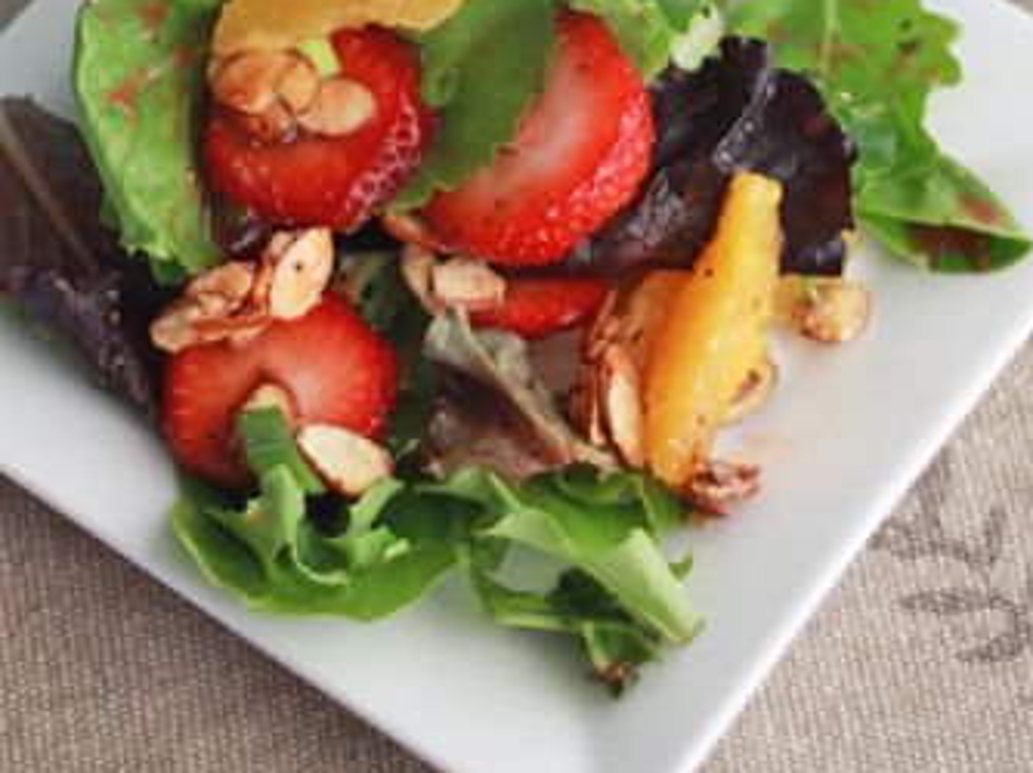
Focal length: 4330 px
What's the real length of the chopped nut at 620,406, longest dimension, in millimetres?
17mm
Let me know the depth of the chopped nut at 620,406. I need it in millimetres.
614mm
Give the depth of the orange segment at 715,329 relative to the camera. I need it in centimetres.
61.7cm
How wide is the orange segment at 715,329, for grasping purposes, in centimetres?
1.5cm
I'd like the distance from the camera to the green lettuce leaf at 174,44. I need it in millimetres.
625mm
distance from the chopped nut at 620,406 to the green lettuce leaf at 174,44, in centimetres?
8.3cm
